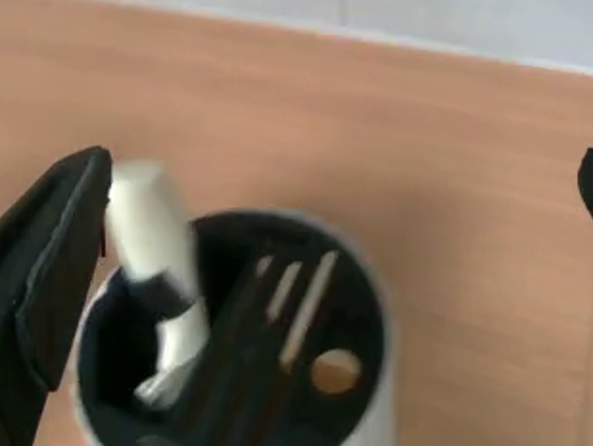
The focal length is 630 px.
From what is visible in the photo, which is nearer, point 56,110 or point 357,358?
point 357,358

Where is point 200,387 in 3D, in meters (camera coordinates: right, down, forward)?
(-0.044, 0.075, 0.294)

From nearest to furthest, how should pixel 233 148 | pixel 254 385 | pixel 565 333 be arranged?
pixel 254 385 < pixel 565 333 < pixel 233 148

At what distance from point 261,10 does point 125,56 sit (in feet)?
0.646

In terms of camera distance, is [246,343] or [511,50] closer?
[246,343]

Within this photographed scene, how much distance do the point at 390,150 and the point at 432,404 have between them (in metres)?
0.282

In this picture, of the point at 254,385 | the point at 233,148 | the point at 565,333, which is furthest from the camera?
the point at 233,148

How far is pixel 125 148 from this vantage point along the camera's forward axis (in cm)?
70.2

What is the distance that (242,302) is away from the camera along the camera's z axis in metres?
0.321

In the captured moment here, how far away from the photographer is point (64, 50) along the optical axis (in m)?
0.847

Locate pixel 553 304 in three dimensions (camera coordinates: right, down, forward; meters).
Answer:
(0.216, 0.068, 0.529)

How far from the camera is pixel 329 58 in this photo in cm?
74.6

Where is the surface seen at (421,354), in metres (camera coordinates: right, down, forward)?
(0.101, 0.106, 0.513)

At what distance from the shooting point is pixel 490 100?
67.7 centimetres

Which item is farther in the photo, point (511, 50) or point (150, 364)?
point (511, 50)

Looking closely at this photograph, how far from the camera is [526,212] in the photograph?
1.943 feet

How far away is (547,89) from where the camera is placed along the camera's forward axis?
2.191 feet

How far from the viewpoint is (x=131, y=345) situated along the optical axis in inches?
12.28

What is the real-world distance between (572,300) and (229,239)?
1.095 feet

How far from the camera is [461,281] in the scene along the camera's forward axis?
551 mm

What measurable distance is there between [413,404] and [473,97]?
0.356 meters

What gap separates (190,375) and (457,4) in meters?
0.519

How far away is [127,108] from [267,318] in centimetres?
53.2
